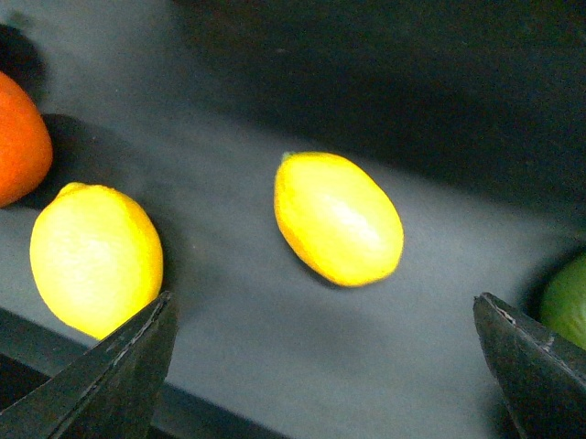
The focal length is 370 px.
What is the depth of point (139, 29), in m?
0.281
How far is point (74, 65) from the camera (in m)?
0.280
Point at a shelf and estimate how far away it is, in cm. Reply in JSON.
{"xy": [276, 358], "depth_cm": 23.1}
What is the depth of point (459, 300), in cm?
22.5
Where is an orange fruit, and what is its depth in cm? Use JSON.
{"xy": [18, 137], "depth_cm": 22.1}
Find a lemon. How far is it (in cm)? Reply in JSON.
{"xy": [338, 219], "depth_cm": 18.7}
